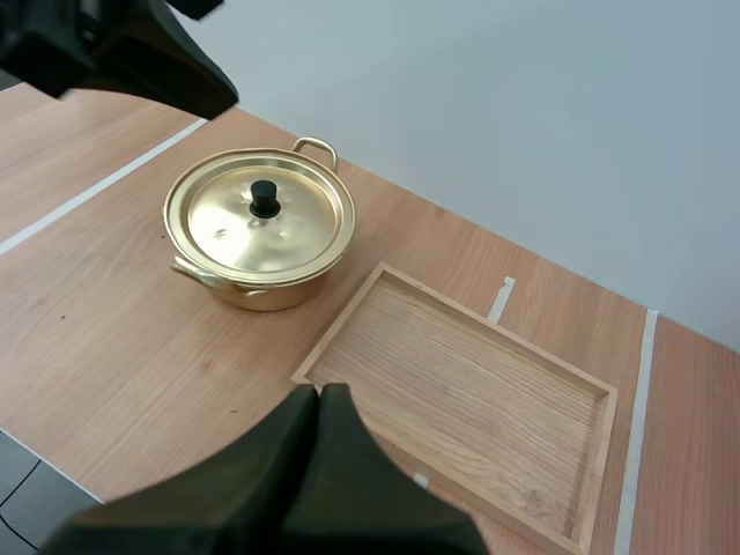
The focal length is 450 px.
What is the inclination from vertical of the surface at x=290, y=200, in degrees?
80 degrees
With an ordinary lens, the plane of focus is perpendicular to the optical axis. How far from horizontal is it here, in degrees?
39 degrees
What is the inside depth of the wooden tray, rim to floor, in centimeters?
1.6 centimetres
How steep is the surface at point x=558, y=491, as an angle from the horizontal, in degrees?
0 degrees
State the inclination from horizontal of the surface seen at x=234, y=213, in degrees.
10 degrees
